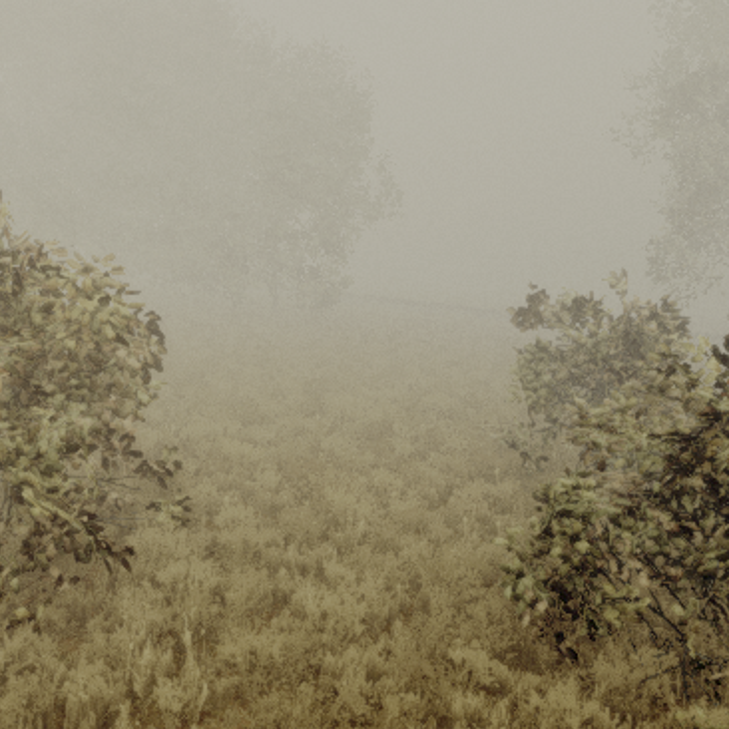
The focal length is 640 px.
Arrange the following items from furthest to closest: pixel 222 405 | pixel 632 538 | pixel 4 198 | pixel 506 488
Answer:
1. pixel 4 198
2. pixel 222 405
3. pixel 506 488
4. pixel 632 538

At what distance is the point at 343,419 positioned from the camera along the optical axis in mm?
13943

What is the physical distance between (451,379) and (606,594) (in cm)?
1227

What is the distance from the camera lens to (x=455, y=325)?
32725mm

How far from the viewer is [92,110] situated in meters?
25.0

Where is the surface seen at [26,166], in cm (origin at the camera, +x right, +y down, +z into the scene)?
(-1522, -889, 2748)

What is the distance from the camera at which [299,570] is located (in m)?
7.42

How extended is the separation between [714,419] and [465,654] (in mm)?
2943

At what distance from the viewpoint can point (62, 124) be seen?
3083 cm

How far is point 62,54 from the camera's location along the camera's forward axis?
1119 inches

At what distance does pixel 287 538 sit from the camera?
7910mm

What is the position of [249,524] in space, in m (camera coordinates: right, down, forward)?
(-1.44, 1.98, 7.81)

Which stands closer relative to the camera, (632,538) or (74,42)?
(632,538)

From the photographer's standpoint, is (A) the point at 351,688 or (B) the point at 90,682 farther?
(A) the point at 351,688

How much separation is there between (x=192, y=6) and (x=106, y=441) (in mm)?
25756

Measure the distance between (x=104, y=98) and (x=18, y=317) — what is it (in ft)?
73.3

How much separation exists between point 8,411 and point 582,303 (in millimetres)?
8525

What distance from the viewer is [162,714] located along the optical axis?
5.08 m

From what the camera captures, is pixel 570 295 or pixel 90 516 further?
pixel 570 295

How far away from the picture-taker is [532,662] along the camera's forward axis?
20.8 feet

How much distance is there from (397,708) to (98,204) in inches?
1085

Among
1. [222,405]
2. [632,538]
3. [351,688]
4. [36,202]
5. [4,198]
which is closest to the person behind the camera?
[351,688]

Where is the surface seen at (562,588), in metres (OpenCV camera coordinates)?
(1.82, 2.09, 6.13)
